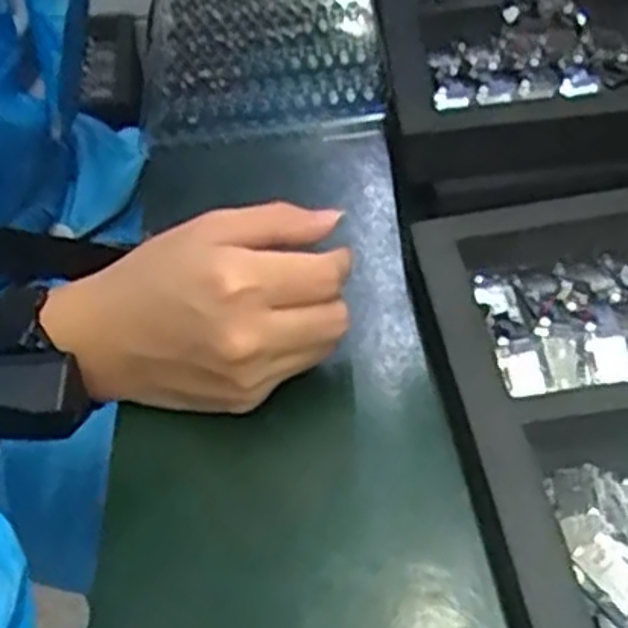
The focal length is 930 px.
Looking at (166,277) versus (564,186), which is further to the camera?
(564,186)

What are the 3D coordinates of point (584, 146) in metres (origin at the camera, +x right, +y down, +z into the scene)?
(0.136, -0.084, 0.472)

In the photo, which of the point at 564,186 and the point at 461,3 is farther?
the point at 461,3

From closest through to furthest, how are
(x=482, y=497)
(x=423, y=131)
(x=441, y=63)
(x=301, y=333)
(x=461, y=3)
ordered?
(x=482, y=497) < (x=301, y=333) < (x=423, y=131) < (x=441, y=63) < (x=461, y=3)

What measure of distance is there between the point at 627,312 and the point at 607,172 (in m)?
0.078

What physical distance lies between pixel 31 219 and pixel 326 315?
1.058ft

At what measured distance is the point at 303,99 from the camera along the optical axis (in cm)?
61.1

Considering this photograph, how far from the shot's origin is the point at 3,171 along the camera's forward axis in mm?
569

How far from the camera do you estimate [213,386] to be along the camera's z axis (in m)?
0.404

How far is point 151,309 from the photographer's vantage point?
392 millimetres

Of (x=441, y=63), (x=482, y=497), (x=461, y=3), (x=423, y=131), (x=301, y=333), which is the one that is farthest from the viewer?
(x=461, y=3)

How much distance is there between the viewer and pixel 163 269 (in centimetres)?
38.5

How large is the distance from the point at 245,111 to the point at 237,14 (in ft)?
0.429

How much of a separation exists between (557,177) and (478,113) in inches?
2.06

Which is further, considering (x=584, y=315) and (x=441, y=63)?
(x=441, y=63)

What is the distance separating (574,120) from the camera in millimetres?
479

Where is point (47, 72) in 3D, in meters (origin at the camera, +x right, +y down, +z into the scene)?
(-0.160, -0.145, 0.556)

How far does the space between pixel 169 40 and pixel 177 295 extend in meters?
0.352

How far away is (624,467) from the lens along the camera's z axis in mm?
370

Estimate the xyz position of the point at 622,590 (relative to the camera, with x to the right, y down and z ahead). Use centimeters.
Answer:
(10.9, 9.8, 32.8)

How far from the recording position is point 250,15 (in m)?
0.695

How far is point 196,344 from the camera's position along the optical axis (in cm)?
39.0

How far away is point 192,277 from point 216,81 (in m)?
0.292
